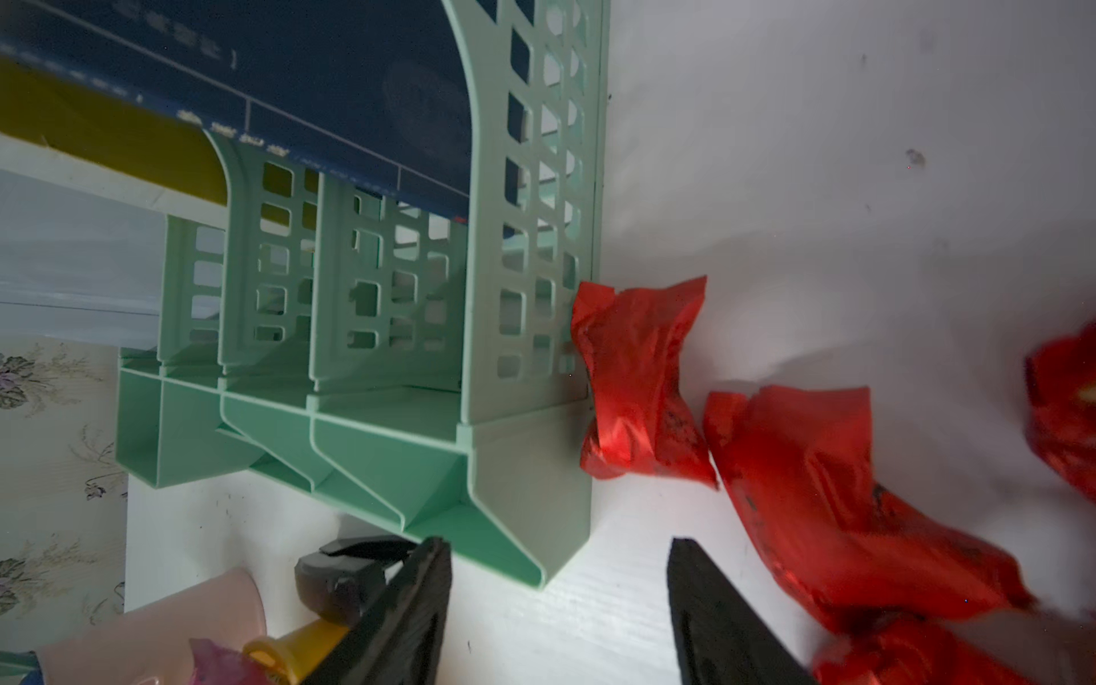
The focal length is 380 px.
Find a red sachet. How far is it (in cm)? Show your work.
Location: (629, 329)
Opposite edges: (638, 288), (647, 473)
Span in pixels = √((647 - 638)² + (473 - 288)²) = 185 px
Real span ≈ 6.6 cm
Depth = focal length × real span / span in pixels = 380 × 6.6 / 185 = 13.6 cm
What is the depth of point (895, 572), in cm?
10.6
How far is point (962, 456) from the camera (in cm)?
12.4
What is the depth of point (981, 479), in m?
0.122
